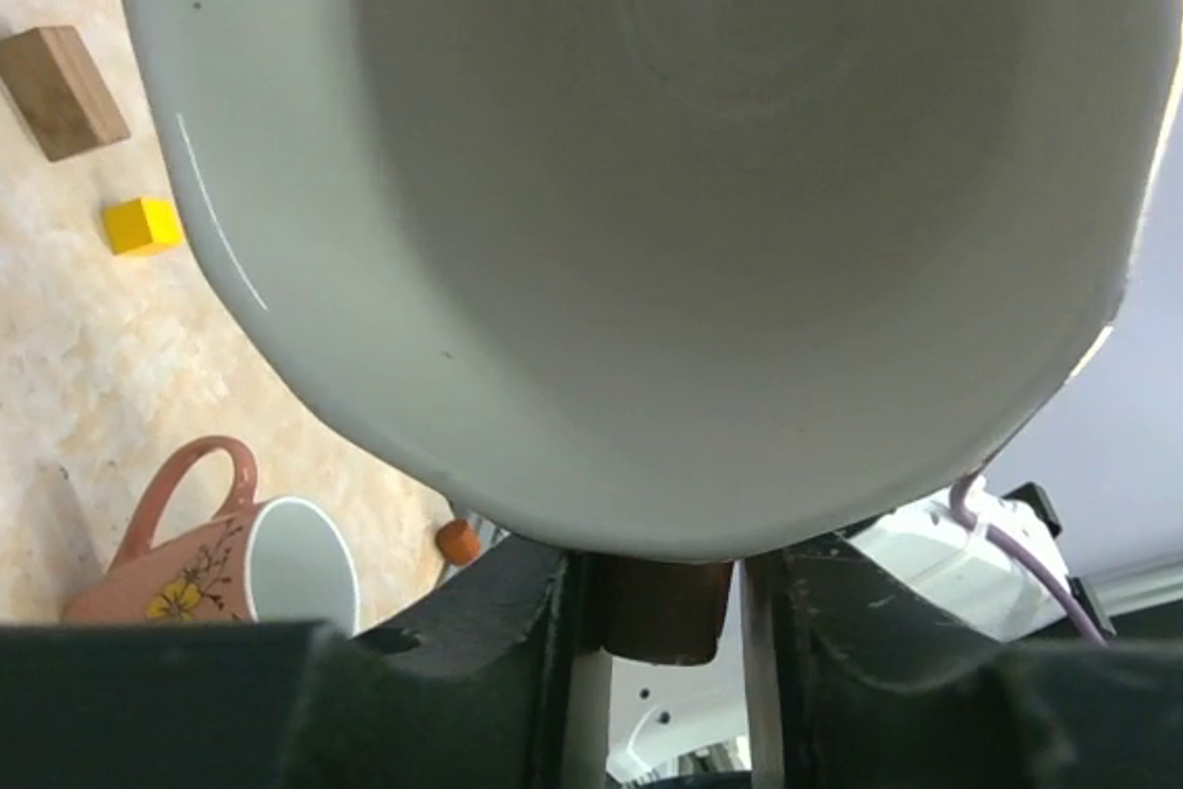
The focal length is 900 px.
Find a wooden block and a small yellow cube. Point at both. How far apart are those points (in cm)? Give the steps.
Wooden block: at (65, 102), depth ~ 44.7 cm
Small yellow cube: at (140, 221), depth ~ 48.1 cm
Difference in the image plane ~ 5.8 cm
Depth difference = 48.1 - 44.7 = 3.4 cm
Straight-line distance = sqrt(difference in the image plane**2 + depth difference**2) = sqrt(5.8**2 + 3.4**2) = 6.7 cm
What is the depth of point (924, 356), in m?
0.088
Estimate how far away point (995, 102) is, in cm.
8.9
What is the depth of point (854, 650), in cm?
6.8
